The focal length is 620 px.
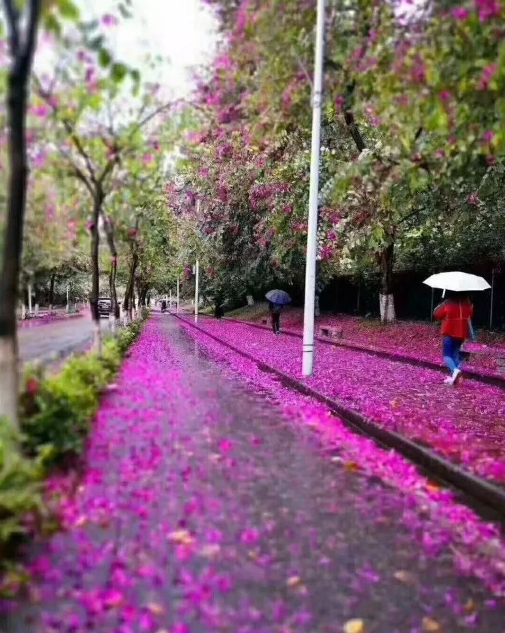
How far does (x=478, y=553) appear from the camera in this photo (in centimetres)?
402

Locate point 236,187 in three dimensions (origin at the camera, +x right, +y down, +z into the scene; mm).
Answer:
(-621, -4942, 23700)

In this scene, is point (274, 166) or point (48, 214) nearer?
point (48, 214)

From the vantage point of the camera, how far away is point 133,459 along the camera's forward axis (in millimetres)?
5348

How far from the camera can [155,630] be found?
2778 mm

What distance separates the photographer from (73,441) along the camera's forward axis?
16.2ft

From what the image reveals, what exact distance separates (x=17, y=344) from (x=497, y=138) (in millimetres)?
4766

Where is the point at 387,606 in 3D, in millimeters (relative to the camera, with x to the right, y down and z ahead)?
(700, 1503, 3210)

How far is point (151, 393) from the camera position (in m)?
8.72

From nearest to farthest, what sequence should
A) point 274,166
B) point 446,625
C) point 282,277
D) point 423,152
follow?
point 446,625 → point 423,152 → point 274,166 → point 282,277

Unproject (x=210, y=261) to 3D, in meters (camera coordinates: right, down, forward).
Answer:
(-2.17, -2.84, 32.19)

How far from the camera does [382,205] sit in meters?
12.4

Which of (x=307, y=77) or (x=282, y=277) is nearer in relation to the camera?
(x=307, y=77)

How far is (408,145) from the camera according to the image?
724cm

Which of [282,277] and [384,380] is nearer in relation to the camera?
[384,380]

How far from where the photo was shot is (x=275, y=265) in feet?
96.9

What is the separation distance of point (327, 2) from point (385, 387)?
20.6ft

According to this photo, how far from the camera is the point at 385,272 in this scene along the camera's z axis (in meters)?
22.1

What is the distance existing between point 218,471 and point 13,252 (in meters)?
2.54

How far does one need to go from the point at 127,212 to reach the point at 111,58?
5594mm

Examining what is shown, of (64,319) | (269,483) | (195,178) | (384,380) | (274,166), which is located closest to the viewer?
(269,483)

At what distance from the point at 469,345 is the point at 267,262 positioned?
1553cm

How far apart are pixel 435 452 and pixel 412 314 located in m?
19.1
